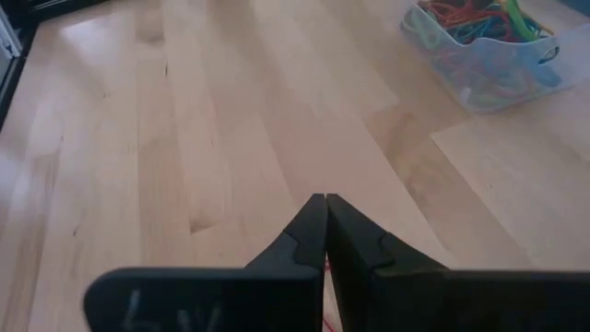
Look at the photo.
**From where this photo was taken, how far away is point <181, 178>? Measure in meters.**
0.297 meters

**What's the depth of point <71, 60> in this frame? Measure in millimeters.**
468 millimeters

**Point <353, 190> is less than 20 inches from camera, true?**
yes

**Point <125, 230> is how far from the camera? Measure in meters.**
0.273 meters

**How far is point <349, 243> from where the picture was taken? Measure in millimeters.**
75 millimeters

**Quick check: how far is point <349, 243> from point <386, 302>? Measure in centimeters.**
2.1 centimeters

